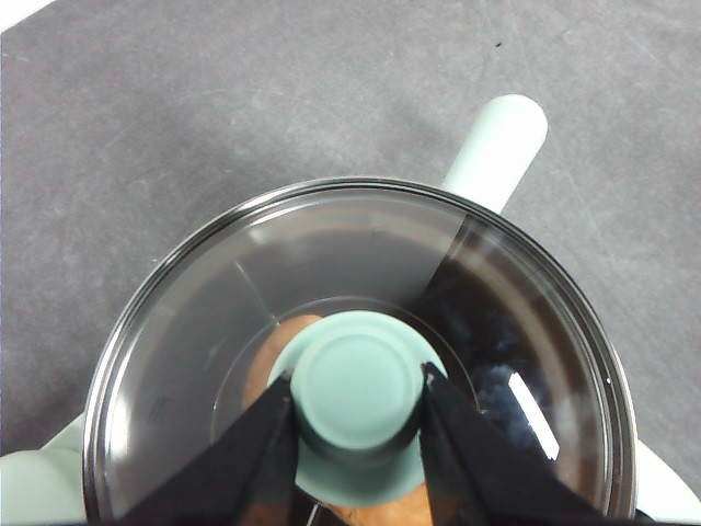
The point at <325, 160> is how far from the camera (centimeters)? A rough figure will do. 35 cm
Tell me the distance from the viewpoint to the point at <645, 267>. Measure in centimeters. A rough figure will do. 32 cm
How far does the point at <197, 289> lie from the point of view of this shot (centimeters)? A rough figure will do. 17 cm
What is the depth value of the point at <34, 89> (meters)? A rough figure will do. 0.38 m
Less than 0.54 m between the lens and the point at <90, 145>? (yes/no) yes
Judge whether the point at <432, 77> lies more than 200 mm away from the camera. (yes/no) yes
